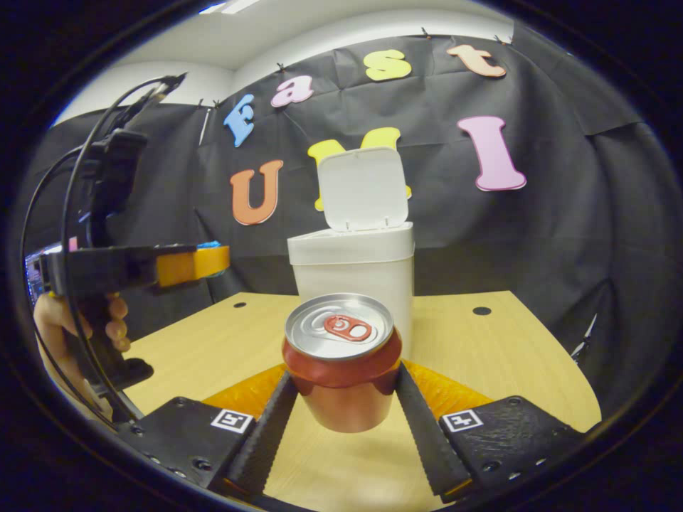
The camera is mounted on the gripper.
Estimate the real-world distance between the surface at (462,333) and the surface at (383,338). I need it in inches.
About 17.9 in.
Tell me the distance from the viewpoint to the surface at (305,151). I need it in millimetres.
About 794 mm.
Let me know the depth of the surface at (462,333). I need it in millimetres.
About 445 mm.
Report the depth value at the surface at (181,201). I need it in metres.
About 0.905 m.
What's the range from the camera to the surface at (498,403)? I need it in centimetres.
About 5.8 cm.
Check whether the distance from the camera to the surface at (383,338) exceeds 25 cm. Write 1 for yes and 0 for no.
0
